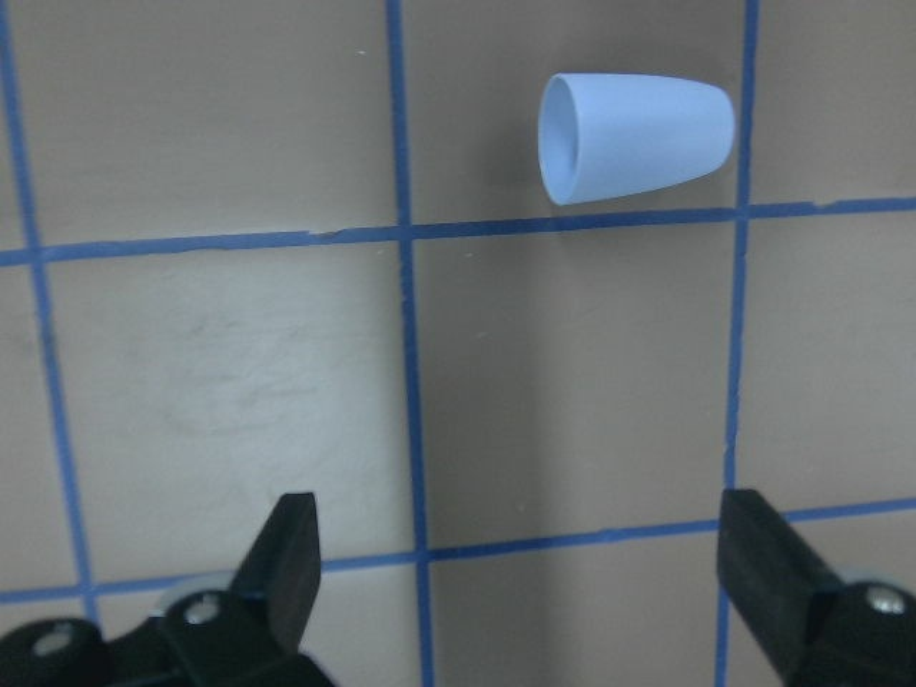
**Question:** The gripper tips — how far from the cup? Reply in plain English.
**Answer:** Something like 28.6cm.

